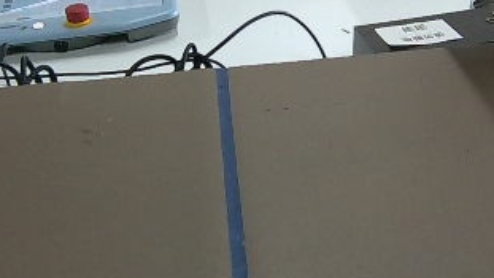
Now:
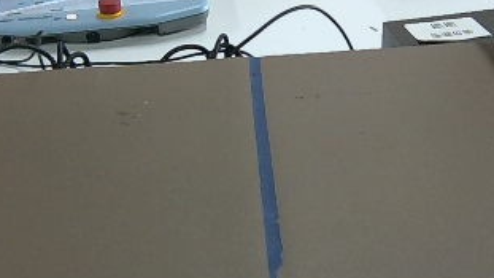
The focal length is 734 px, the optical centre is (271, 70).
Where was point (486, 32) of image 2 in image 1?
[458, 35]
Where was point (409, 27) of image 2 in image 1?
[380, 31]
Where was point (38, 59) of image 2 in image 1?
[3, 72]
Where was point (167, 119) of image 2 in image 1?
[132, 137]
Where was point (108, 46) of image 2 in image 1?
[76, 55]
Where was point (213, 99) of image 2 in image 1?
[179, 114]
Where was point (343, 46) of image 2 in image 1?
[314, 53]
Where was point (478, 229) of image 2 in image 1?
[447, 246]
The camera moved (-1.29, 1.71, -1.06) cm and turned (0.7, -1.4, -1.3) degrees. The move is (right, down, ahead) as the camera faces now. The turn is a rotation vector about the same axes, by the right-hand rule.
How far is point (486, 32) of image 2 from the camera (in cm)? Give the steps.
Same point in image 1: (458, 35)
Lens distortion: small
Corrected for the turn = (458, 35) rotated by (-0.7, 1.4, 1.3) degrees = (478, 48)
Disparity in y = 48 − 32 = 16 px
Pixels from centre = 48 − 70 = -22 px
Depth = (focal length × move down − pixels from centre × move ahead) ÷ disparity = (734 × 1.71 − (-22) × (-1.06)) ÷ 16 = (1255.14 − 23.32) ÷ 16 = 1231.82 ÷ 16 = 77.0 cm
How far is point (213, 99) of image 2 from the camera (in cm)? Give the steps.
Same point in image 1: (179, 114)
Lens distortion: small
Corrected for the turn = (179, 114) rotated by (-0.7, 1.4, 1.3) degrees = (196, 121)
Disparity in y = 121 − 99 = 22 px
Pixels from centre = 121 − 70 = 51 px
Depth = (focal length × move down − pixels from centre × move ahead) ÷ disparity = (734 × 1.71 − 51 × (-1.06)) ÷ 22 = (1255.14 − (-54.06)) ÷ 22 = 1309.2 ÷ 22 = 59.5 cm
